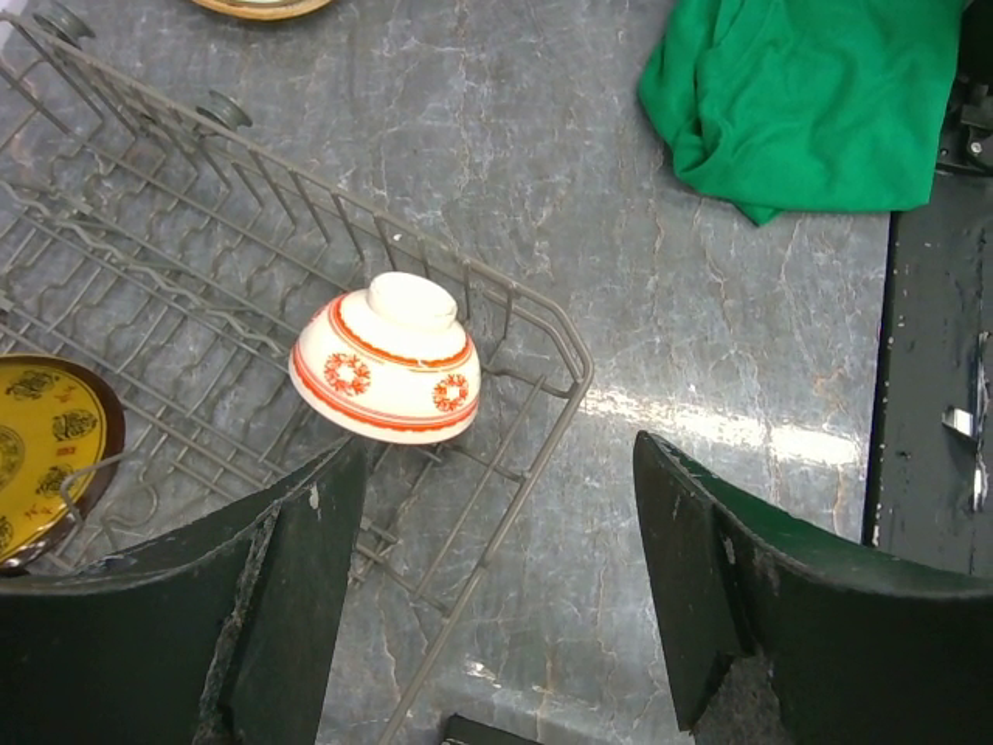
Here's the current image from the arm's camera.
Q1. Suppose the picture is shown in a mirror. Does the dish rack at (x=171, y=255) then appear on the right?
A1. yes

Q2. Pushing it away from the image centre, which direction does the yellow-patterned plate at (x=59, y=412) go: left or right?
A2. left

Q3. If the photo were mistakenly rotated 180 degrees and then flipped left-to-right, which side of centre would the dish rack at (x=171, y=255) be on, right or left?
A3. left

